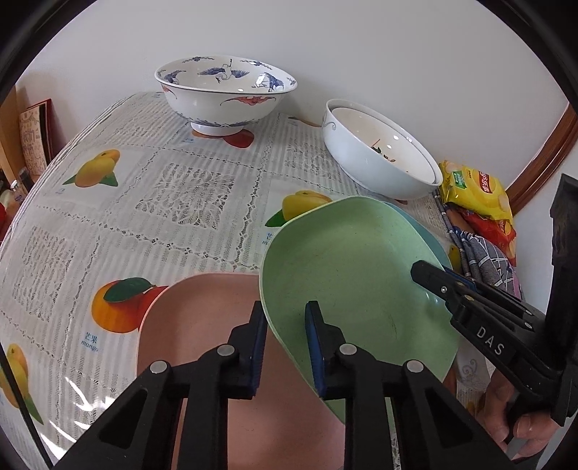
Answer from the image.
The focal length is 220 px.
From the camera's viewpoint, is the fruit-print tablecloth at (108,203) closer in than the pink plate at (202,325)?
No

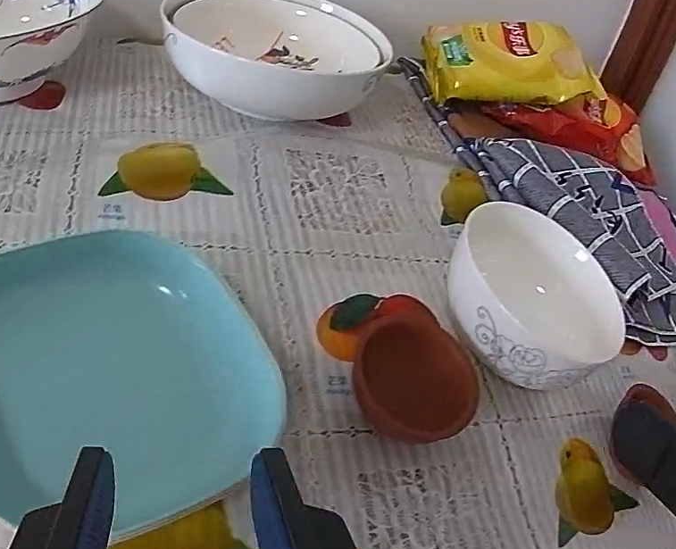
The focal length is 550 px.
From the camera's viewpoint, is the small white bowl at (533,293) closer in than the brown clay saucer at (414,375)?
No

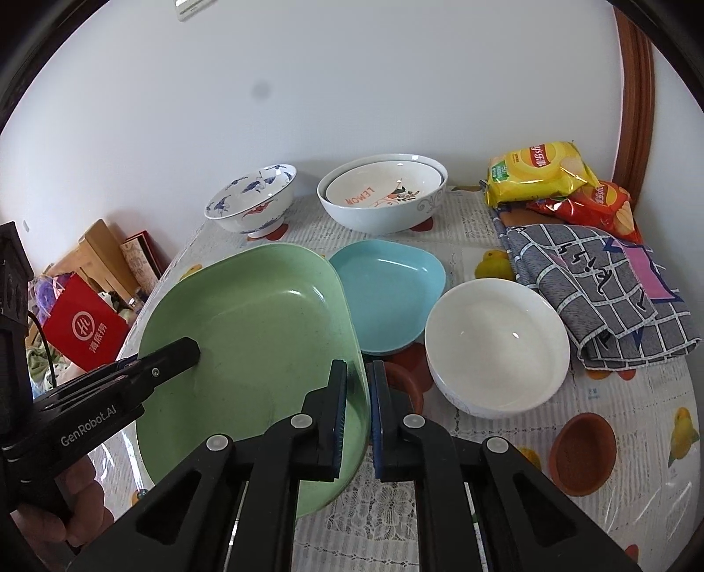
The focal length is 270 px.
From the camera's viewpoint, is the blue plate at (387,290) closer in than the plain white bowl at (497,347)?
No

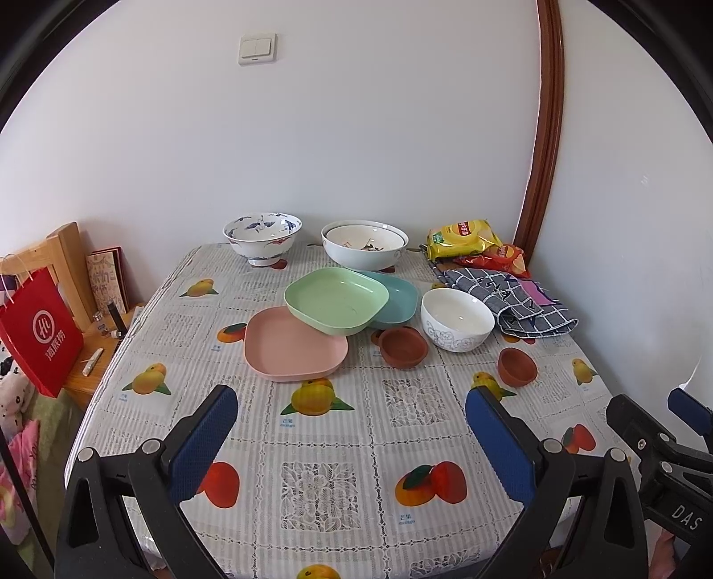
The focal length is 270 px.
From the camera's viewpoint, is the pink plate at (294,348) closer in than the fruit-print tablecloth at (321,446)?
No

